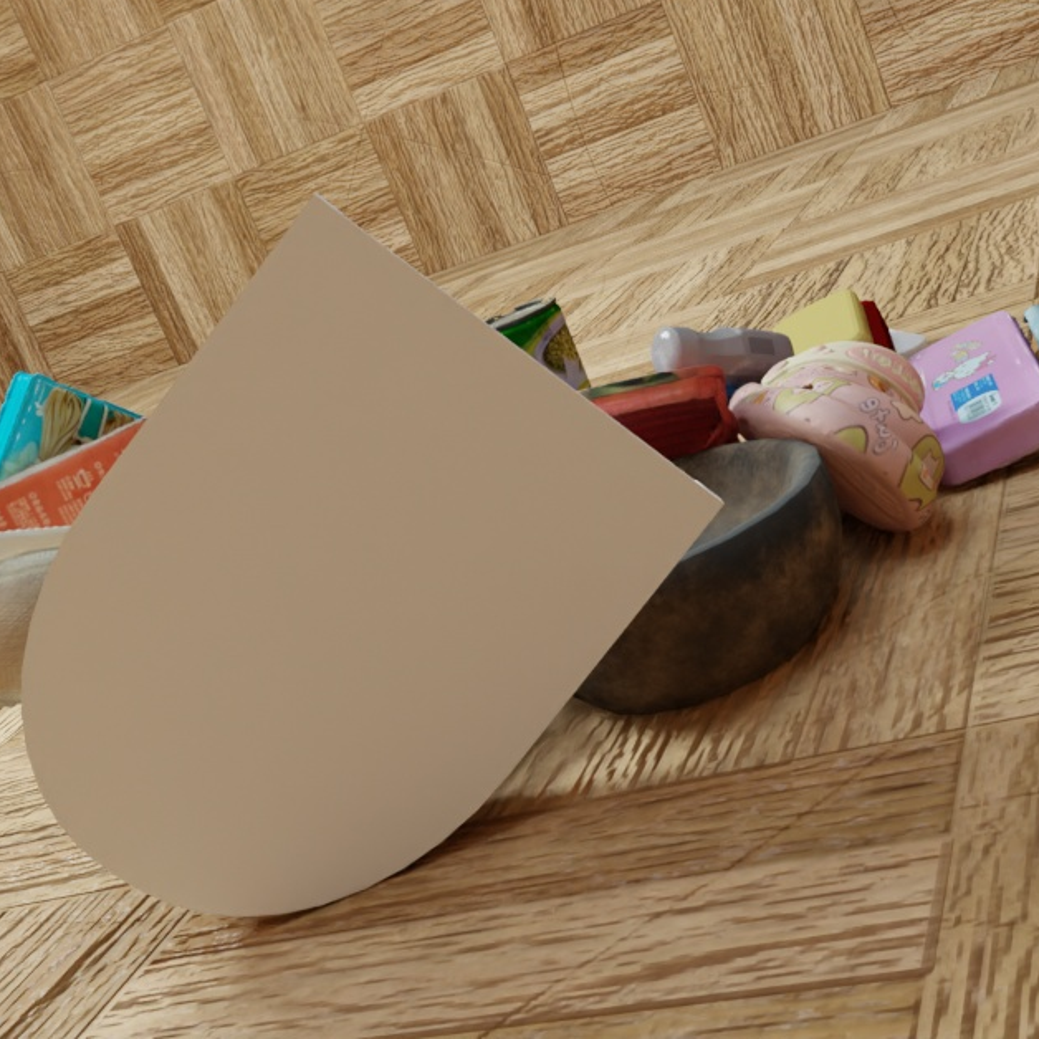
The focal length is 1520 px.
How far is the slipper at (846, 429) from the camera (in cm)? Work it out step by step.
Edges: (742, 386), (923, 524)
Physical size parallel to the image plane ~ 11.7 cm
Size in pixels = sqrt((923 - 742)**2 + (524 - 386)**2) = 228 px
Depth = focal length * physical size / size in pixels = 1520 * 11.7 / 228 = 78.0 cm
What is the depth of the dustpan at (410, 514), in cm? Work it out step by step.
Edges: (511, 340), (110, 874)
Physical size parallel to the image plane ~ 26.4 cm
Size in pixels = sqrt((511 - 110)**2 + (874 - 340)**2) = 668 px
Depth = focal length * physical size / size in pixels = 1520 * 26.4 / 668 = 60.1 cm
